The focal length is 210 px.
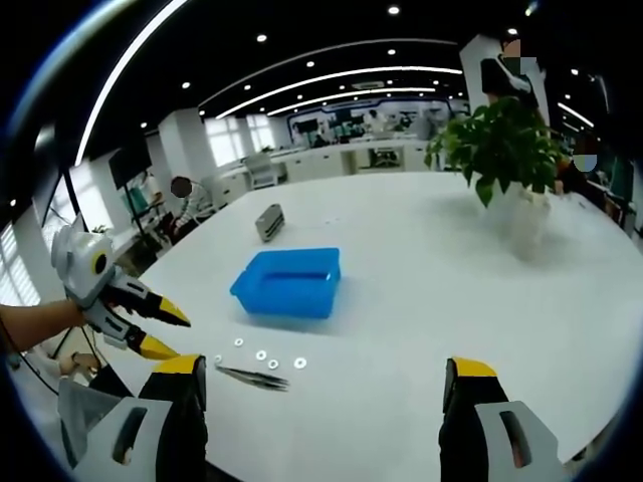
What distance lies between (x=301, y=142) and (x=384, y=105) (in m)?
2.468

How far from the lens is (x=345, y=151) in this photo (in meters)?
2.546

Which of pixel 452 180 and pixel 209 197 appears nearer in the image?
pixel 452 180

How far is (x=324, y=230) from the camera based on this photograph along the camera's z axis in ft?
1.832

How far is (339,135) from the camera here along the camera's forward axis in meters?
4.902

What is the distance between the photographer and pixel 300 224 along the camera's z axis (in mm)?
622

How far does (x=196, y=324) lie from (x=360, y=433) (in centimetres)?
33.8

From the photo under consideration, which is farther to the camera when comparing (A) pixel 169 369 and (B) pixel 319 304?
(B) pixel 319 304

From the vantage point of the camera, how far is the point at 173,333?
0.325 meters

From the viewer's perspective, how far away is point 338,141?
494.4 cm

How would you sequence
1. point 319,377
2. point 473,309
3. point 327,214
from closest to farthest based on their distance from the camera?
point 319,377, point 473,309, point 327,214

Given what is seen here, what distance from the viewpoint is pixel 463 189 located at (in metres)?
0.652

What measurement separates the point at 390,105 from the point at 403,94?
22.02 inches

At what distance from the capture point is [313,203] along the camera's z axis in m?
0.761

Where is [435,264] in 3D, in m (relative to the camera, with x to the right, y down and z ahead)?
(0.207, 0.014, 0.357)

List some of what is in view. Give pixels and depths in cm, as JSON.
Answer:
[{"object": "white table", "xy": [452, 291], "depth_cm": 29.5}, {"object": "blue container", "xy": [286, 282], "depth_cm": 39.7}, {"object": "tweezers", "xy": [252, 377], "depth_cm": 24.1}, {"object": "washers", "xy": [262, 353], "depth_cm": 27.2}]

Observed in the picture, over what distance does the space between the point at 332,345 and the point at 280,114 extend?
6601 mm

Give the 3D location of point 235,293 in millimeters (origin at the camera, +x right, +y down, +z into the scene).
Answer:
(-144, 60, 322)
